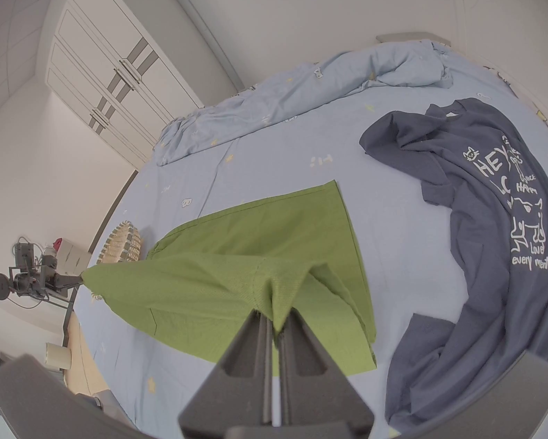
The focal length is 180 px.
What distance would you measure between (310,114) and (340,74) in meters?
0.17

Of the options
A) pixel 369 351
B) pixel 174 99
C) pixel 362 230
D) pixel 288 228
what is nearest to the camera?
pixel 369 351

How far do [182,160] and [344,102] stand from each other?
70.3 cm

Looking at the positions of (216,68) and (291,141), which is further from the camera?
(216,68)

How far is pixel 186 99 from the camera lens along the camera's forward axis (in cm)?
103.7

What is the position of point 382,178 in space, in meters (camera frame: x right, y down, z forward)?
(0.192, -0.071, 0.285)

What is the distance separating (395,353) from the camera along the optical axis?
0.15 meters

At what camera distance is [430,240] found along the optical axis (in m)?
0.20

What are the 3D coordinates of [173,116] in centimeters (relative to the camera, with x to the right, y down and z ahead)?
(-79.0, -80.6, 117.2)

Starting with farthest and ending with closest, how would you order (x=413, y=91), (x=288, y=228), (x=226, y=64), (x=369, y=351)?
(x=226, y=64)
(x=413, y=91)
(x=288, y=228)
(x=369, y=351)

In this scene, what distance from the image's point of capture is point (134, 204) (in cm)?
76.6

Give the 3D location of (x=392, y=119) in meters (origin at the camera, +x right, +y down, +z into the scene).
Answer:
(0.212, -0.176, 0.256)

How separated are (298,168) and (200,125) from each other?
63.0 cm

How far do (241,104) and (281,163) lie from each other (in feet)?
1.51

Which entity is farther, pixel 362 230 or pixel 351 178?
pixel 351 178

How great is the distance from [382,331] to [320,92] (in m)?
0.61

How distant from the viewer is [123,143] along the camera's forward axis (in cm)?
152.2

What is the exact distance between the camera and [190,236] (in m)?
0.41

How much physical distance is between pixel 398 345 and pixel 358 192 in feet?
0.77

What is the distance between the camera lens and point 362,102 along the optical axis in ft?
1.39

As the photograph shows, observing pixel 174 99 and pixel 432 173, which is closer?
pixel 432 173

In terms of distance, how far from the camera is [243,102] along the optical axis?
0.65 m

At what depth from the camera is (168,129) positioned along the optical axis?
3.098 ft
